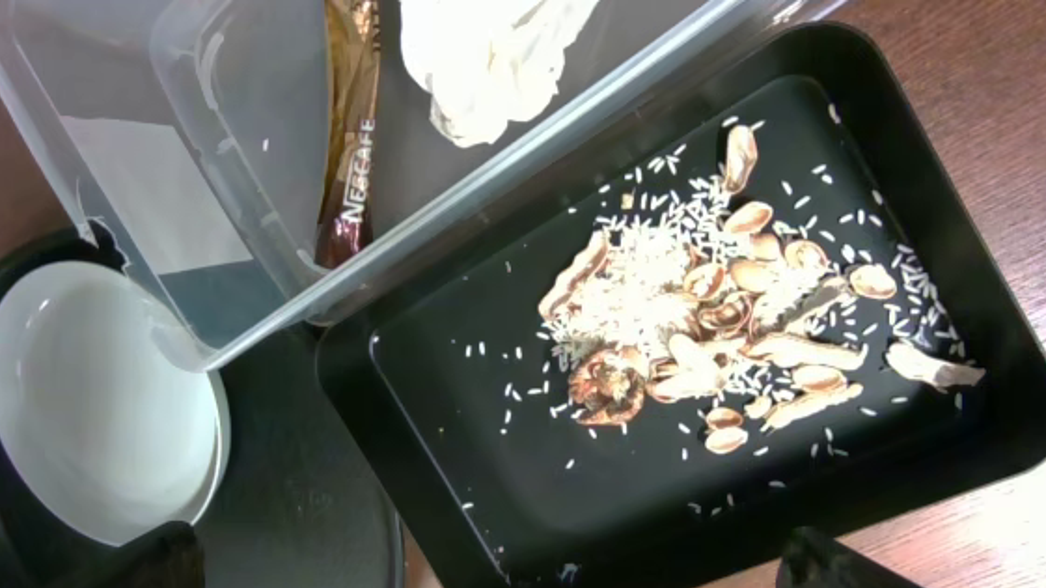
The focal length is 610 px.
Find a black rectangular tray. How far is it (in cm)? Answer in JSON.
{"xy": [573, 521], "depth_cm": 32.3}
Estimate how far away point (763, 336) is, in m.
0.28
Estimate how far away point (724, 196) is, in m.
0.27
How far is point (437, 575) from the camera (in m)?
0.31
